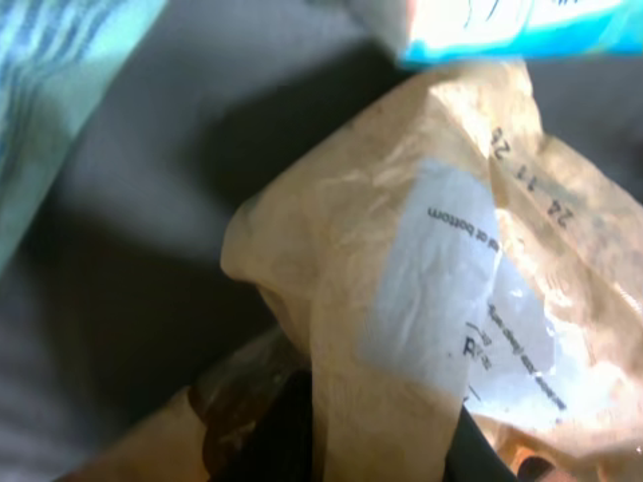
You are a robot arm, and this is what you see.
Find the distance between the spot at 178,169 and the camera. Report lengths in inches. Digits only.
3.7

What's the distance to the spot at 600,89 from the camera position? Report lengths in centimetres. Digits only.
10.6

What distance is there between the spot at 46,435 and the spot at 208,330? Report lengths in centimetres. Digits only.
5.1

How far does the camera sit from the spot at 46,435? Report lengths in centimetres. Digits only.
12.0

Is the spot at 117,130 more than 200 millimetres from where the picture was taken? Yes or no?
No

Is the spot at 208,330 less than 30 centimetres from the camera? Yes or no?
Yes

